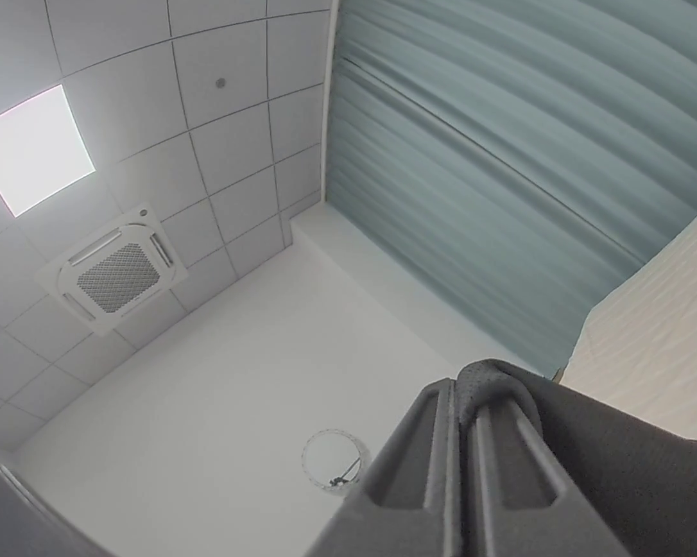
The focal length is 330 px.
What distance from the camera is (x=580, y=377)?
1123 mm

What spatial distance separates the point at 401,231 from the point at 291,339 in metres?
1.412

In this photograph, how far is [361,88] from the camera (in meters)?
2.215

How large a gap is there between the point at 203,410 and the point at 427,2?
3414 mm

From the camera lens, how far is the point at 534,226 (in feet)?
5.818

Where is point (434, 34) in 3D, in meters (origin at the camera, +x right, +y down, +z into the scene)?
(0.411, -1.356, 1.503)

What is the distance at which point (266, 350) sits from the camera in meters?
3.143

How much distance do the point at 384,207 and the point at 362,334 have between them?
120.5cm

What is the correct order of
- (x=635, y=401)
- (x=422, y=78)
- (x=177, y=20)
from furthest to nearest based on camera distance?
(x=422, y=78) → (x=177, y=20) → (x=635, y=401)

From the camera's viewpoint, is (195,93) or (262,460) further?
(262,460)

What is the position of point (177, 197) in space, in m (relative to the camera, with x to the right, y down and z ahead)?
(-1.229, -0.514, 2.297)

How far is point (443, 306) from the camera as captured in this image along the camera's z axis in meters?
3.015

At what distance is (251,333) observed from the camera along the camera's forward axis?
321.0cm

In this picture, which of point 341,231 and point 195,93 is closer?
point 195,93

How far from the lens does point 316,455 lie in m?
2.732

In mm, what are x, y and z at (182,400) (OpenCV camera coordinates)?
(-1470, 1068, 2892)

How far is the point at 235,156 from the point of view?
7.926 ft

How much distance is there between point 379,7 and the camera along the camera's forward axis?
1.666 m

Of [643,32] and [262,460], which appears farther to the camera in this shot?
[262,460]

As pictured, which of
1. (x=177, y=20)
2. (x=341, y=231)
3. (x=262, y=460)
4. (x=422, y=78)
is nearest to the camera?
(x=177, y=20)

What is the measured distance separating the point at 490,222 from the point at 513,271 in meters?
0.410

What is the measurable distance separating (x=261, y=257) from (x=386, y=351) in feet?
5.091

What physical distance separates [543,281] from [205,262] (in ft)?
8.950
